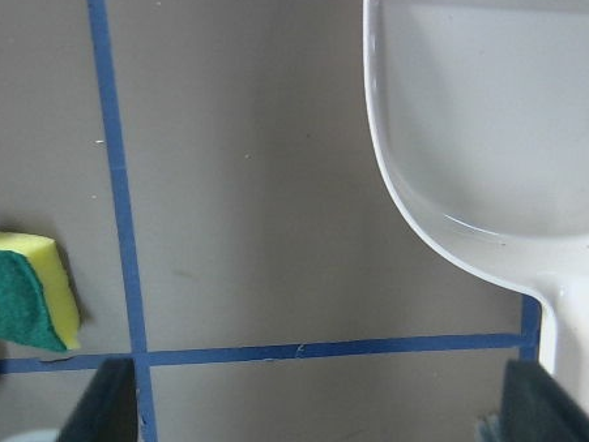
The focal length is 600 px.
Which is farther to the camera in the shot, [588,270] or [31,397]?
[31,397]

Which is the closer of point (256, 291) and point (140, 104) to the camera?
point (140, 104)

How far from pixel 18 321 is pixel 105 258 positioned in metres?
0.058

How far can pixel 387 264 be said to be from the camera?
0.353 meters

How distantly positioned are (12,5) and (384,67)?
201 mm

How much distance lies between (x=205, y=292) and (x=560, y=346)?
0.193 meters

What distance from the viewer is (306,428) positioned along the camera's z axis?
0.370 m

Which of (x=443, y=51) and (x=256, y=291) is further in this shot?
(x=256, y=291)

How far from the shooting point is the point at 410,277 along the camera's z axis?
355 millimetres

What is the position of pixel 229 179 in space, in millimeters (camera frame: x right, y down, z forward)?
(-37, -23, 339)

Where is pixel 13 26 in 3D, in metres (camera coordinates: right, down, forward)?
(-0.150, -0.104, 0.319)

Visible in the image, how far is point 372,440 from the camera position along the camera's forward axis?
1.222 feet

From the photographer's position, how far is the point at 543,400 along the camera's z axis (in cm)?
12.0

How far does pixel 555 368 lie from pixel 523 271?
0.053 m

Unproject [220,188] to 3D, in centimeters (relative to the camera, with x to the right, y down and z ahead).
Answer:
(-4.2, -1.8, 34.0)

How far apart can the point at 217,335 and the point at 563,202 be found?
214 mm

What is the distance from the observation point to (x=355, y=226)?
1.142ft

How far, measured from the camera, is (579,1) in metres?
0.328

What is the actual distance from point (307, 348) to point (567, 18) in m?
0.233

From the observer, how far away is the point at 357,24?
32.6 cm

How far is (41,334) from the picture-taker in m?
0.331
